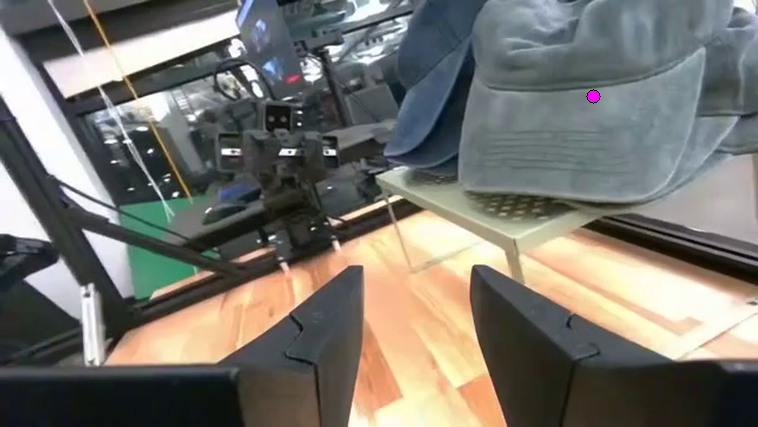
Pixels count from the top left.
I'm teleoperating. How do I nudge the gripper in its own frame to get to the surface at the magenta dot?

Right: 4.7 inches, up: 1.6 inches, forward: 6.2 inches

